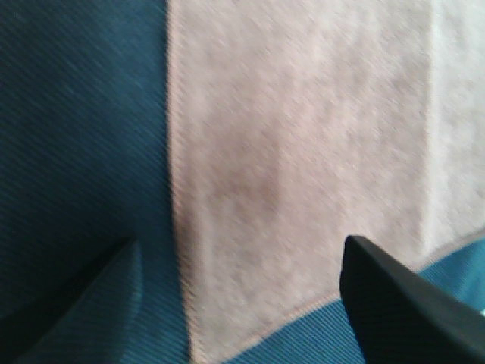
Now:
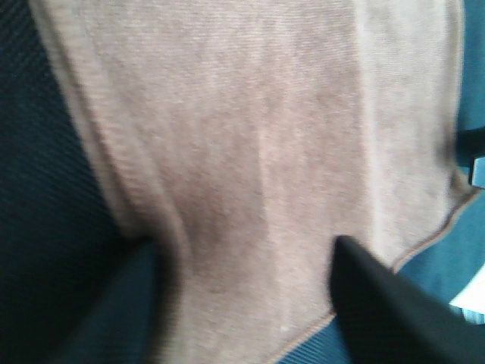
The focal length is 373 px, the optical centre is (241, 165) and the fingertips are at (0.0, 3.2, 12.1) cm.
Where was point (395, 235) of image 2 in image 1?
[446, 224]
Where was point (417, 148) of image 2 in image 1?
[472, 149]
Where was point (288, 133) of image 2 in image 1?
[367, 108]
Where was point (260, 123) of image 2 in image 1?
[346, 95]
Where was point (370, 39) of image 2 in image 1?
[442, 42]
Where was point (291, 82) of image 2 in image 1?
[375, 66]
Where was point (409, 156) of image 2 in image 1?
[465, 155]
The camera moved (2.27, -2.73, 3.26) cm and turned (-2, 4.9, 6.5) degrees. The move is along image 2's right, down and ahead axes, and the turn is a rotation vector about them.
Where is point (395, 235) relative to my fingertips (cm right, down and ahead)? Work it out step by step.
Match in image 1: (446, 224)
Lens distortion: small
Corrected for the turn = (446, 224) rotated by (2, -4.9, -6.5) degrees = (410, 188)
Shift in y = 188 - 235 = -47 px
Pixels from centre = 188 - 165 = 23 px
Depth = (focal length · move down - pixels from centre · move ahead) / shift = (373 · (-2.73) - 23 · 3.26) / (-47) = (-1018.29 - 74.98) / (-47) = -1093.27 / (-47) = 23.3 cm
Right of the camera = (x - centre x) · depth / focal length = (395 - 241) · 23.3 / 373 = 9.6 cm
Down from the camera = (y - centre y) · depth / focal length = (235 - 165) · 23.3 / 373 = 4.4 cm
Offset = (right, down, depth) - fingertips = (9.6, 4.4, 23.3) - (0.0, 3.2, 12.1) = (9.6, 1.2, 11.2) cm
If I closed now, would that point be between the fingertips? no
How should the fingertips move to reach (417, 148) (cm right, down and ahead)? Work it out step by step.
Match in image 1: (472, 149)
Lens distortion: small
Corrected for the turn = (472, 149) rotated by (2, -4.9, -6.5) degrees = (427, 114)
Shift in y = 114 - 148 = -34 px
Pixels from centre = 114 - 165 = -51 px
Depth = (focal length · move down - pixels from centre · move ahead) / shift = (373 · (-2.73) - (-51) · 3.26) / (-34) = (-1018.29 - (-166.26)) / (-34) = -852.03 / (-34) = 25.1 cm
Right of the camera ≈ 11.7 cm
Down from the camera ≈ -1.1 cm
Offset = (right, down, depth) - fingertips = (11.7, -1.1, 25.1) - (0.0, 3.2, 12.1) = (11.7, -4.3, 13.0) cm
If I closed now, would that point be between the fingertips? no
